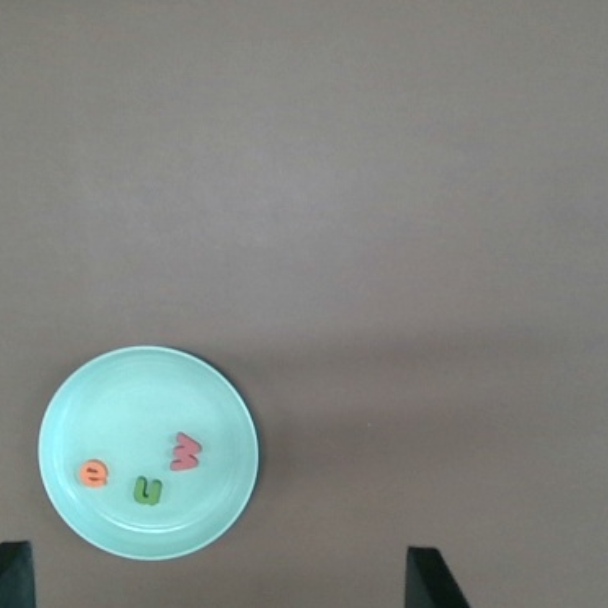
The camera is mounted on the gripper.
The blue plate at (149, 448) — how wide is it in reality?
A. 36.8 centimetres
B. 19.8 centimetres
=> B
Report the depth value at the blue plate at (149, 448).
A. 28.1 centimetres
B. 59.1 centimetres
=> B
